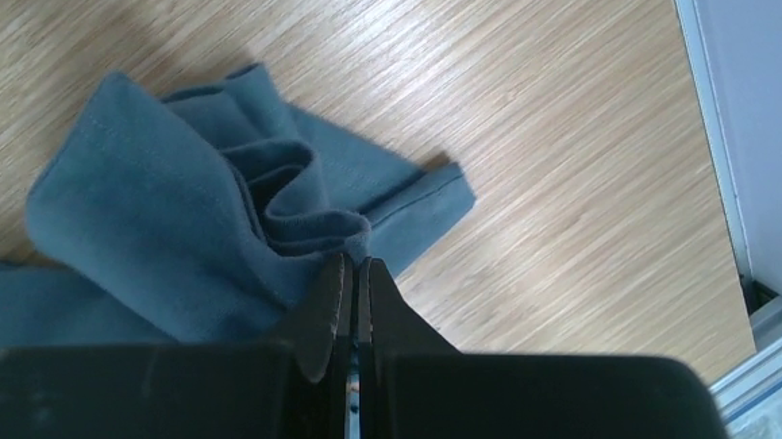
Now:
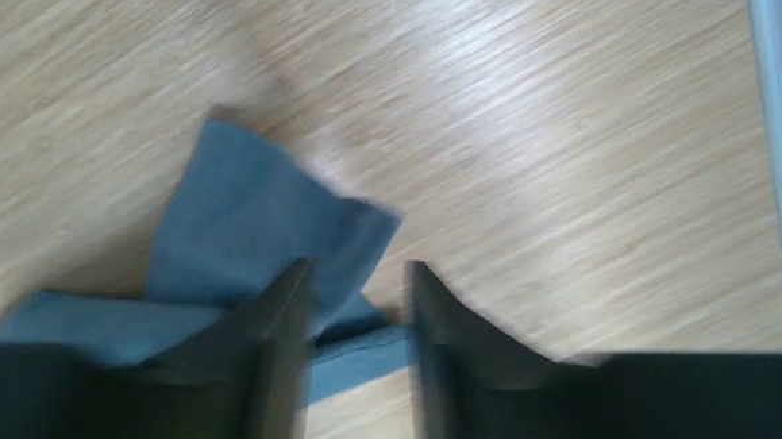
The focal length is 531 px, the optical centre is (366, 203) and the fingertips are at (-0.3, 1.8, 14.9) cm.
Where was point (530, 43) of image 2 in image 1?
[439, 17]
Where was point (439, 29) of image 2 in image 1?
[334, 13]
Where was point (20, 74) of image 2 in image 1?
out of view
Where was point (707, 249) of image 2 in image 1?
[649, 207]
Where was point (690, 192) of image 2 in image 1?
[627, 152]
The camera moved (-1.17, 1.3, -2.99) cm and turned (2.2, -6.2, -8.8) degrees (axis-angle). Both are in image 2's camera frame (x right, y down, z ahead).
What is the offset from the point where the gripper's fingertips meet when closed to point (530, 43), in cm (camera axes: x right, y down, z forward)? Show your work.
Same point in image 1: (439, 17)
Lens distortion: small
Corrected for the turn = (439, 17) rotated by (-2.2, 6.2, 8.8) degrees = (524, 53)
Disparity in y = 53 - 43 = 10 px
Pixels from centre = 53 - 203 = -150 px
Depth = (focal length * move down - pixels from centre * move ahead) / disparity = (531 * 1.3 - (-150) * (-2.99)) / 10 = (690.3 - 448.5) / 10 = 241.8 / 10 = 24.2 cm
Right of the camera = (x - centre x) * depth / focal length = (530 - 366) * 24.2 / 531 = 7.5 cm
Down from the camera = (y - centre y) * depth / focal length = (43 - 203) * 24.2 / 531 = -7.3 cm
From the fingertips = (right, down, depth) - fingertips = (7.5, -7.3, 24.2) - (-0.3, 1.8, 14.9) = (7.8, -9.1, 9.3) cm
Between the fingers? no
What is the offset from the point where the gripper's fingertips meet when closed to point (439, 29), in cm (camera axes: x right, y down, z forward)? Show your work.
Same point in image 1: (334, 13)
Lens distortion: small
Corrected for the turn = (334, 13) rotated by (-2.2, 6.2, 8.8) degrees = (419, 37)
Disparity in x = 419 - 439 = -20 px
Pixels from centre = 419 - 366 = 53 px
Depth = (focal length * move right - pixels from centre * move ahead) / disparity = (531 * (-1.17) - 53 * (-2.99)) / (-20) = (-621.27 - (-158.47)) / (-20) = -462.8 / (-20) = 23.1 cm
Right of the camera = (x - centre x) * depth / focal length = (439 - 366) * 23.1 / 531 = 3.2 cm
Down from the camera = (y - centre y) * depth / focal length = (29 - 203) * 23.1 / 531 = -7.6 cm
From the fingertips = (right, down, depth) - fingertips = (3.2, -7.6, 23.1) - (-0.3, 1.8, 14.9) = (3.5, -9.4, 8.2) cm
Between the fingers? no
